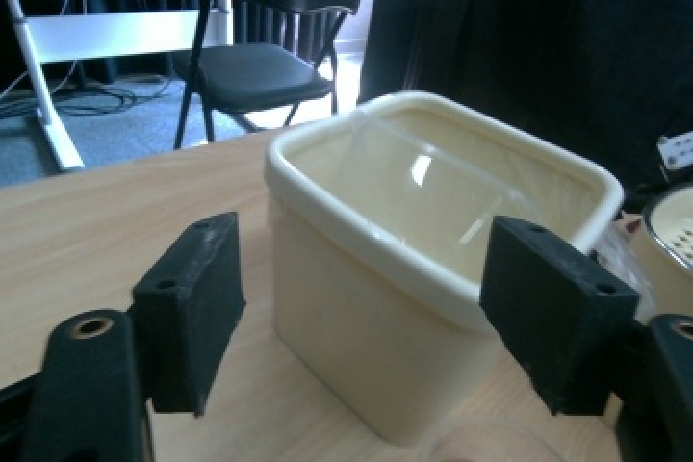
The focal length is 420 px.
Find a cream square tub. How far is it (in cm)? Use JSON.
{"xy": [384, 345], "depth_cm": 21.2}
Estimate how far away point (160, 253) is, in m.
0.356
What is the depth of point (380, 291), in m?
0.196
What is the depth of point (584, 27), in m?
1.179
